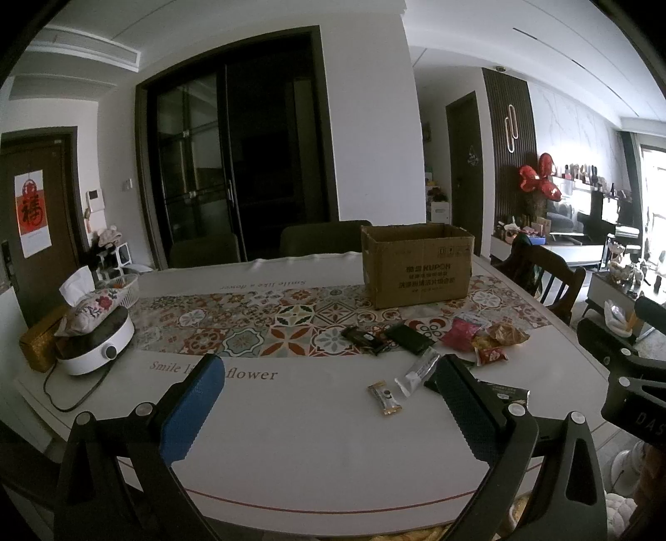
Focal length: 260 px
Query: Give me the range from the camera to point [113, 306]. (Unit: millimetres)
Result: 480 mm
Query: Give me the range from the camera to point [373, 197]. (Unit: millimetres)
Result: 1570 mm
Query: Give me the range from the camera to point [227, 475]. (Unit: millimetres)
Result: 214 mm
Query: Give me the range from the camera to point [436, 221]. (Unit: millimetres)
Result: 3518 mm
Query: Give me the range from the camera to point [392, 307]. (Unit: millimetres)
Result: 537 mm
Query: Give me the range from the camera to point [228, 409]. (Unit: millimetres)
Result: 313 mm
